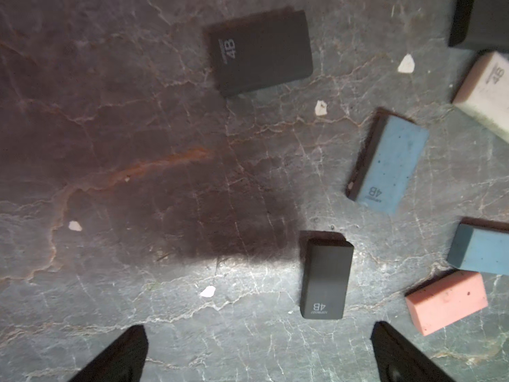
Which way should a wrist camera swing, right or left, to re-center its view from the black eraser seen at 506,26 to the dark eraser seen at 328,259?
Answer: left
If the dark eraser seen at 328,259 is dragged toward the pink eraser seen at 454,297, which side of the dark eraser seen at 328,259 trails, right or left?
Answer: left
